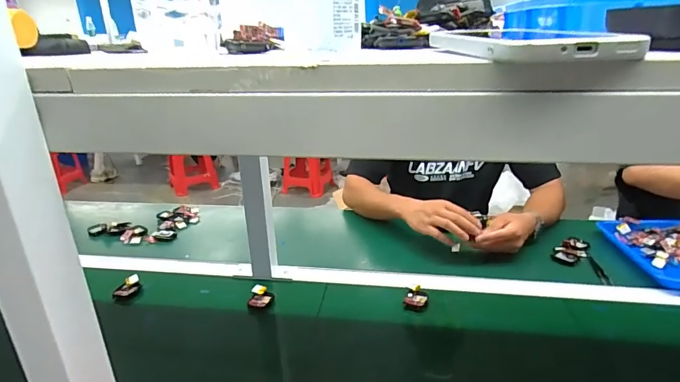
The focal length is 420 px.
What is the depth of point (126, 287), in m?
0.752
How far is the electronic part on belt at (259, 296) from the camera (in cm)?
72.2
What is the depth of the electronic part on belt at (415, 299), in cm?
70.9
